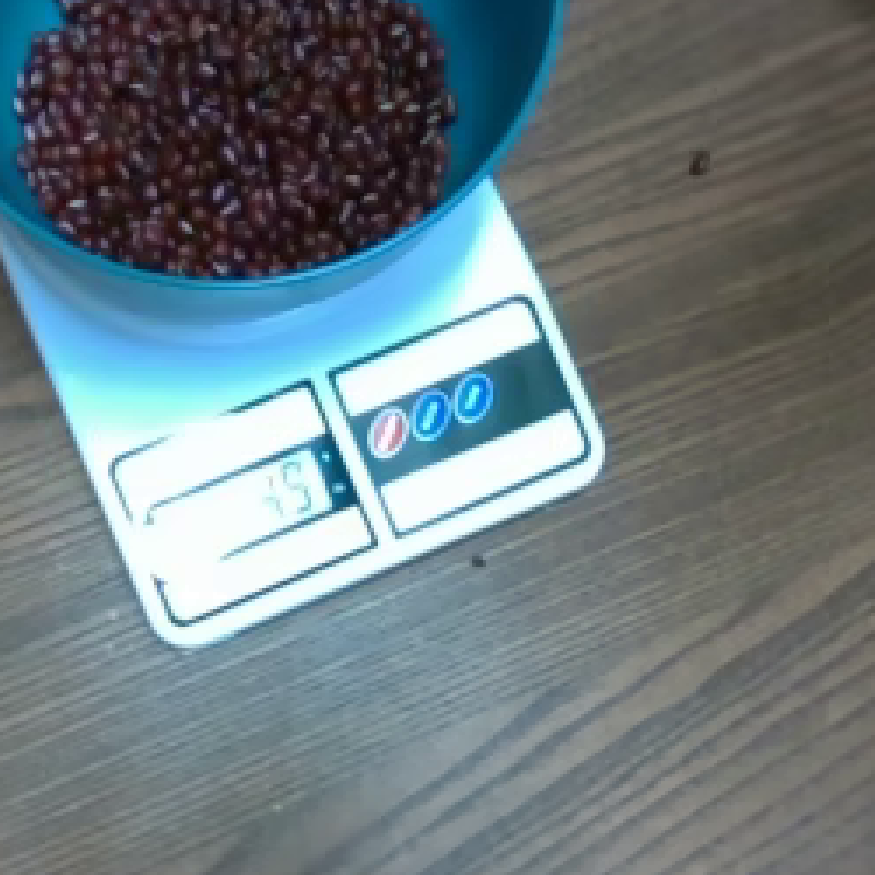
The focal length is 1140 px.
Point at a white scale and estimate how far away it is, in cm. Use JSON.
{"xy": [320, 435], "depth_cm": 35.3}
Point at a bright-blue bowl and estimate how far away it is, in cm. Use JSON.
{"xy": [498, 78], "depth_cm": 31.5}
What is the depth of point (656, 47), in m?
0.390
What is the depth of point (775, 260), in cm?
38.0
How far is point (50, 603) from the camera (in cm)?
36.5
